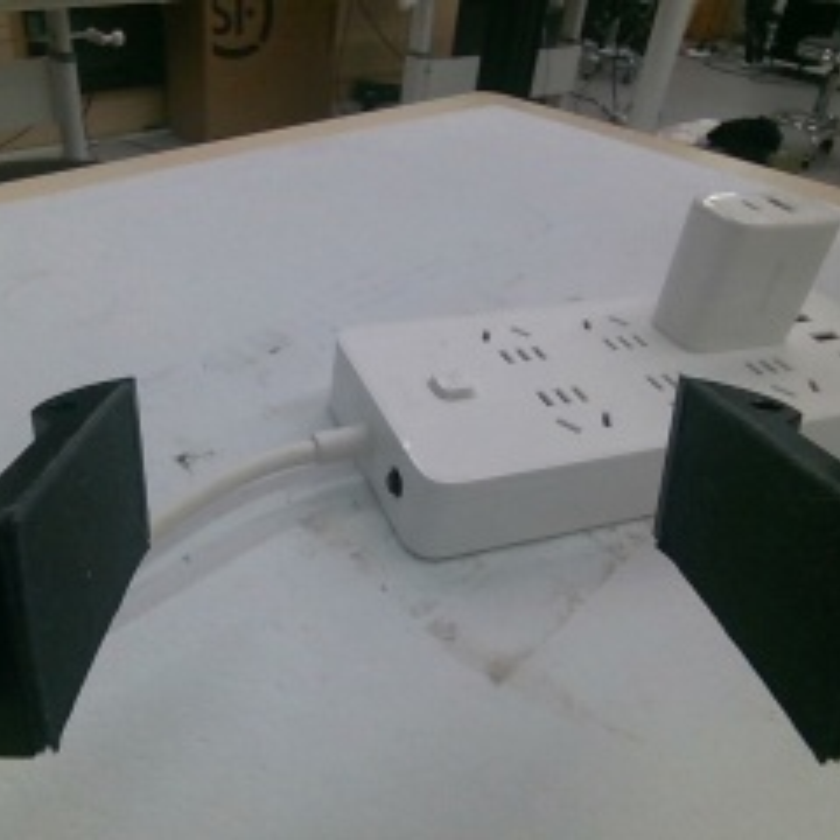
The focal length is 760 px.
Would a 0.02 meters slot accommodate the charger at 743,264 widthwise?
no
